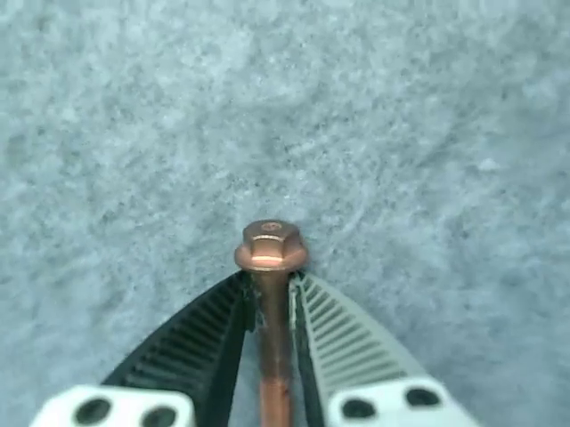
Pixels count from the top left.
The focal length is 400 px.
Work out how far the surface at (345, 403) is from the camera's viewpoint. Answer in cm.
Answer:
The surface at (345, 403) lies at roughly 7.4cm from the camera.
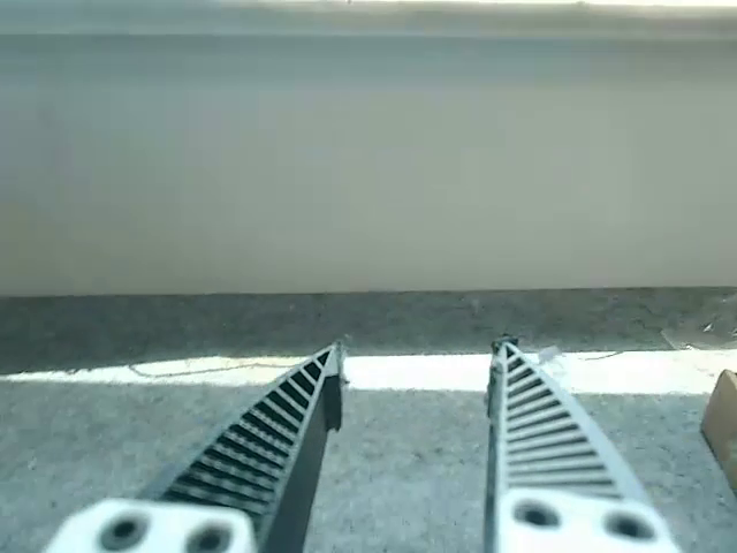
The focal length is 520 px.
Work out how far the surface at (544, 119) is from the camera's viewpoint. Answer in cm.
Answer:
The surface at (544, 119) lies at roughly 46.9cm from the camera.
